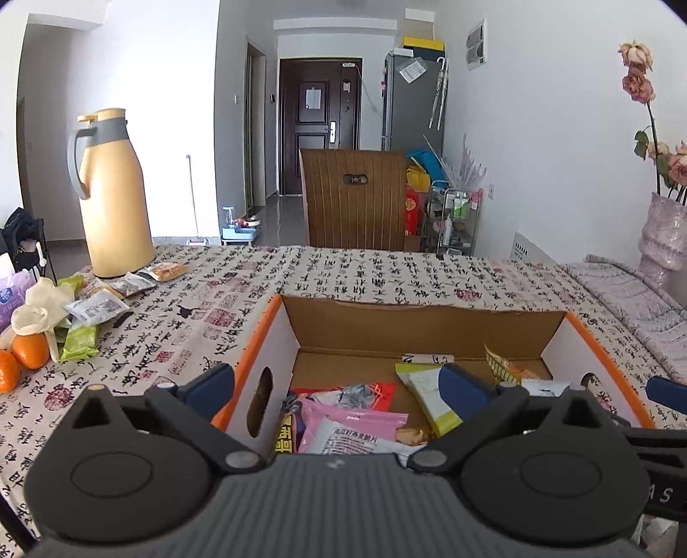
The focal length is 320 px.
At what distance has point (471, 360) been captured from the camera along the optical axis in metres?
0.330

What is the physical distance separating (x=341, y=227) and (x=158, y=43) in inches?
100.22

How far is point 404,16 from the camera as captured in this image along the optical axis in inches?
101.60

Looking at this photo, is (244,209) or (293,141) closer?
(244,209)

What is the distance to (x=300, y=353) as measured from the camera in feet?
1.108

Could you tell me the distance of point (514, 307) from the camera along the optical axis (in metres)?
0.441

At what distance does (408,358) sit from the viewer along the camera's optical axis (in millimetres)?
332

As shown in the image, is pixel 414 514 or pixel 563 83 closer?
pixel 414 514

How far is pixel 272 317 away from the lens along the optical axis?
28.3 centimetres

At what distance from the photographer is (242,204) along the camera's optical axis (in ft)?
10.625

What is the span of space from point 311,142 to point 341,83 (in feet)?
3.231

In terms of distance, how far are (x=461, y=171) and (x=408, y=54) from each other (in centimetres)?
127.6

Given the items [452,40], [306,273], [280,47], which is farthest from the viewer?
[280,47]

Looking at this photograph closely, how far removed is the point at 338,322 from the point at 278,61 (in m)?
4.738

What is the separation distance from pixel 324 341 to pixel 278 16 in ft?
15.211

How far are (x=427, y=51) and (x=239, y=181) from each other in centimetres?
228.3

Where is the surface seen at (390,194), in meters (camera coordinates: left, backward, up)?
(-0.189, -1.124, 0.338)

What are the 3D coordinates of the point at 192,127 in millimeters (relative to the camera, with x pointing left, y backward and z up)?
(1209, -2225, 1322)

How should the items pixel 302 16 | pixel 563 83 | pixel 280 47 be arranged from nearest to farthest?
pixel 563 83 < pixel 302 16 < pixel 280 47

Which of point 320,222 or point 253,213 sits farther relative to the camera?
point 253,213

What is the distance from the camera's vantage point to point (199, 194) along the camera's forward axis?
249.6cm

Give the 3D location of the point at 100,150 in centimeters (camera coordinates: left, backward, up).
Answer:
(40.8, -40.1, 23.4)

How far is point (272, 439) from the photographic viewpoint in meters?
0.234
